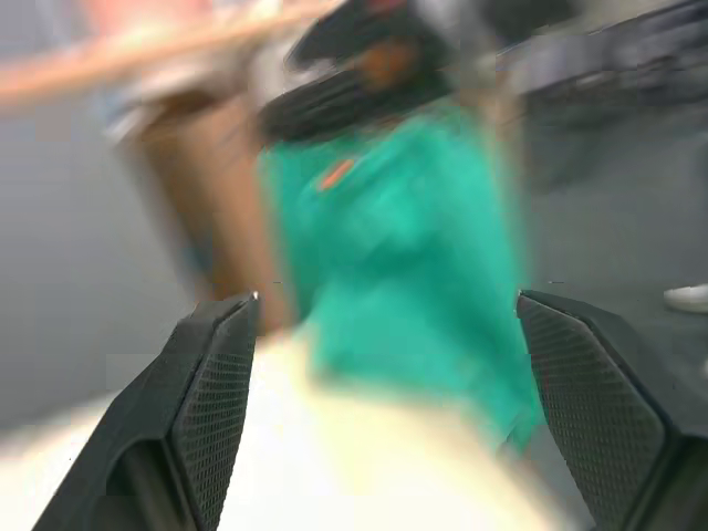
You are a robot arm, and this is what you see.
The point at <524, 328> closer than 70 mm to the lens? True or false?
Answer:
false
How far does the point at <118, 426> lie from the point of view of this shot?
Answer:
61 mm
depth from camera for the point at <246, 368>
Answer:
95 mm
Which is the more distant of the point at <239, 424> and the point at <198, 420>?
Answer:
the point at <239, 424>
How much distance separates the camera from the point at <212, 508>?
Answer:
71 mm
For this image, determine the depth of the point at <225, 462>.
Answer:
77 mm
